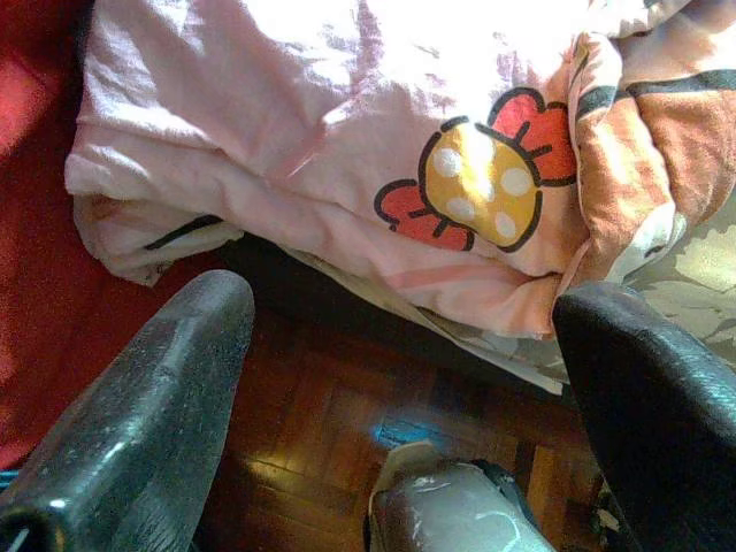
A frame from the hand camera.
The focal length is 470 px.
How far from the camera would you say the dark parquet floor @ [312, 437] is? About 60.6 centimetres from the camera.
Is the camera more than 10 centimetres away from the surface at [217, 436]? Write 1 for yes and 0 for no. 0
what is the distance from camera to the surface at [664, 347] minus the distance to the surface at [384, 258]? That's about -20.5 centimetres.
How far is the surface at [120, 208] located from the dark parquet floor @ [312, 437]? I'd say 40.2 centimetres.
